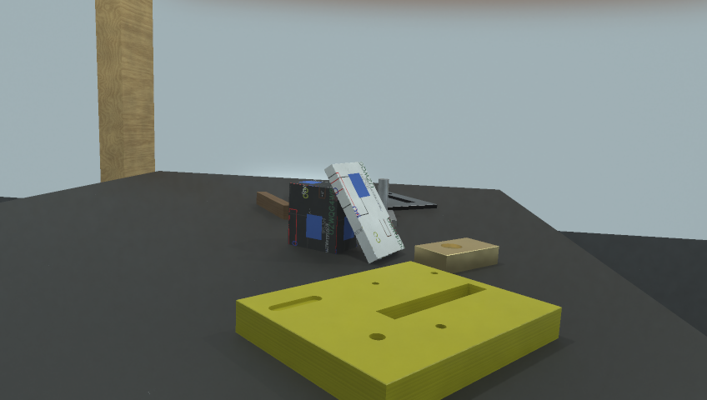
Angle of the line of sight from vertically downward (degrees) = 81
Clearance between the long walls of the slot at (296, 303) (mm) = 12
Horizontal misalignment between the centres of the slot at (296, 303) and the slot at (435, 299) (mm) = 115
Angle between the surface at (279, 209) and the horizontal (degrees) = 89
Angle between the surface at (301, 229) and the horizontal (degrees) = 90
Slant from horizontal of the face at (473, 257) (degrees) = 90
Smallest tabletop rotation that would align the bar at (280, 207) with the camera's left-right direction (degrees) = 63
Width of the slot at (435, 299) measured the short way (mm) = 20
